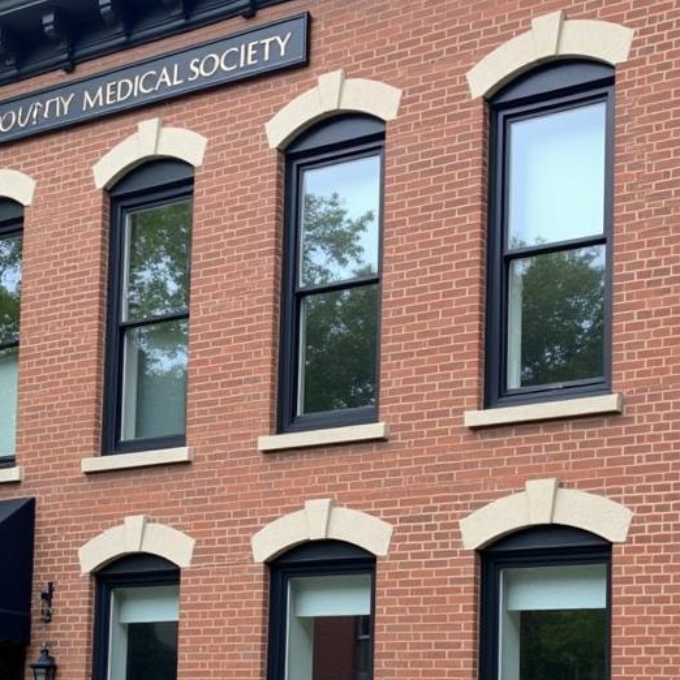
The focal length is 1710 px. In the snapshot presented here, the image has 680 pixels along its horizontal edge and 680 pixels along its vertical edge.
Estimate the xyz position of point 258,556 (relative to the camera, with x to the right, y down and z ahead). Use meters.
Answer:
(-0.70, 1.85, 14.52)

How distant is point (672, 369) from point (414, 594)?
108 inches

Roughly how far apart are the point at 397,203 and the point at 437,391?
5.52ft

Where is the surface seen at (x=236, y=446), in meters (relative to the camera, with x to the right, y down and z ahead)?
(-0.91, 0.93, 14.94)

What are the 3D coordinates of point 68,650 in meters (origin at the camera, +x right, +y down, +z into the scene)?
(-2.52, 2.88, 15.65)

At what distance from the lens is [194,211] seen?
15732 millimetres

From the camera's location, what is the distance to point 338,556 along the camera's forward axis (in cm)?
1423

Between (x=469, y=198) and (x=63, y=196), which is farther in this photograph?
(x=63, y=196)

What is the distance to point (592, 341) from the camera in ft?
43.7

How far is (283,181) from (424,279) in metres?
1.92

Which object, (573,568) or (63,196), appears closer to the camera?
(573,568)

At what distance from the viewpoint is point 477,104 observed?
14.1m

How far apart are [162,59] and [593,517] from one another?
20.8 feet

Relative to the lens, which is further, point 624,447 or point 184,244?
point 184,244

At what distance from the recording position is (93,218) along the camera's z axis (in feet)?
53.8

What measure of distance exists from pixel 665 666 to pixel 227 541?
167 inches

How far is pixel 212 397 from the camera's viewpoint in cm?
1522

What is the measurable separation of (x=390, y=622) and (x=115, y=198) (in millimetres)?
5271

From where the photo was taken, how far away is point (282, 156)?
15.3m

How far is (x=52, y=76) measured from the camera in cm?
1708

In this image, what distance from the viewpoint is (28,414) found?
650 inches
